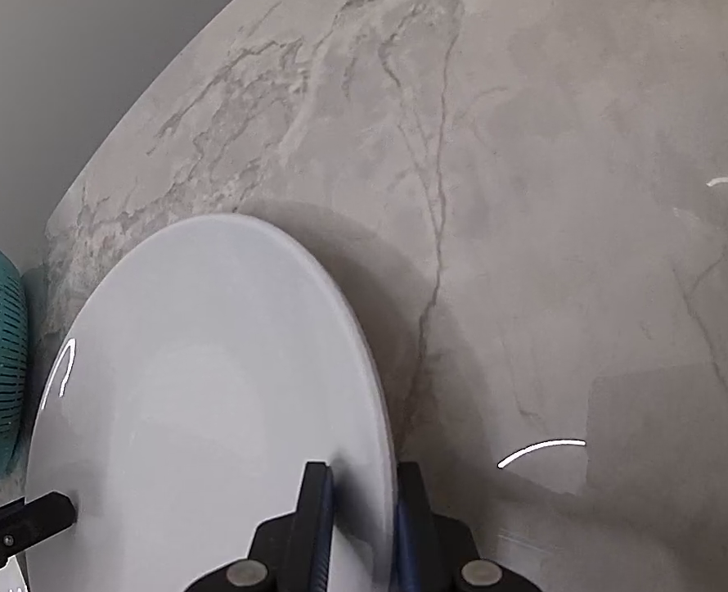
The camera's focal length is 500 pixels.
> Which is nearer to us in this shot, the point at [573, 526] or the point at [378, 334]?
The point at [573, 526].
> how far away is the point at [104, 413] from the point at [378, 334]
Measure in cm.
15.7 centimeters.
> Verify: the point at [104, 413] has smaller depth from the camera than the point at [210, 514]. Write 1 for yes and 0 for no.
0
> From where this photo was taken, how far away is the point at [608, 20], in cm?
13.2 centimeters.
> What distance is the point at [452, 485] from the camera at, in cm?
12.9 centimeters.
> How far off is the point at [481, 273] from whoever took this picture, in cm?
13.9 centimeters.
